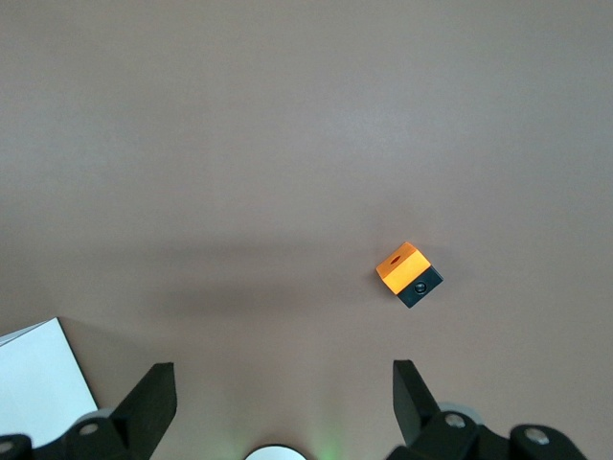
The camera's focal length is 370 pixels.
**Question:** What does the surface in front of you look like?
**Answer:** smooth, plain, greyish-beige

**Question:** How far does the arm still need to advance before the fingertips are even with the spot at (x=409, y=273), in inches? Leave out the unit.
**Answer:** 15.7

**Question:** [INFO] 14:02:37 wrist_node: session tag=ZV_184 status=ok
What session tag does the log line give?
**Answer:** ZV_184

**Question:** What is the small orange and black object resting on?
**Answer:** a plain greyish-beige surface

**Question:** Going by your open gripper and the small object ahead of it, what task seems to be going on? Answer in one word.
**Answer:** grasping

